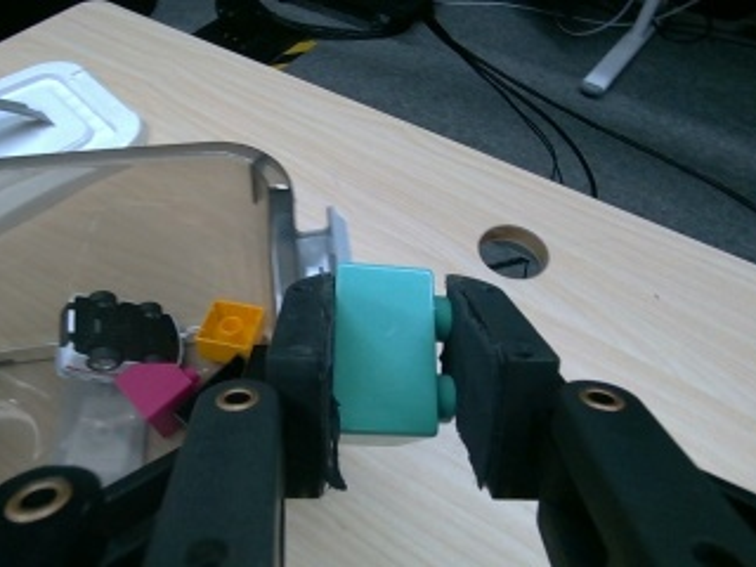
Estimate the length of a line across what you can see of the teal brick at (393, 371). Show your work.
True size ≈ 3.5 cm
Endpoints: (393, 265), (393, 442)
Size in the image = 442 − 265 = 177 px
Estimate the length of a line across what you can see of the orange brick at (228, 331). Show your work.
True size ≈ 3.6 cm
Endpoints: (223, 362), (234, 304)
Size in the image = √((234 − 223)² + (362 − 304)²) = 59 px
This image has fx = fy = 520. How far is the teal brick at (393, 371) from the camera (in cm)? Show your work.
Distance from the camera = focal length × true size / size in the image = 520 × 3.5 / 177 = 10.3 cm
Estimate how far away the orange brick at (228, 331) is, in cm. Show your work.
Distance from the camera = focal length × true size / size in the image = 520 × 3.6 / 59 = 31.7 cm
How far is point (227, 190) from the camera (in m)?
0.246
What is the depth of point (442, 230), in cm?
37.8
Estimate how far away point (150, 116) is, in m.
0.454
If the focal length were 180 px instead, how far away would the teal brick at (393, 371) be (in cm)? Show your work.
Distance from the camera = focal length × true size / size in the image = 180 × 3.5 / 177 = 3.6 cm
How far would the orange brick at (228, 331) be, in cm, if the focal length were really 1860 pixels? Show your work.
Distance from the camera = focal length × true size / size in the image = 1860 × 3.6 / 59 = 113.5 cm
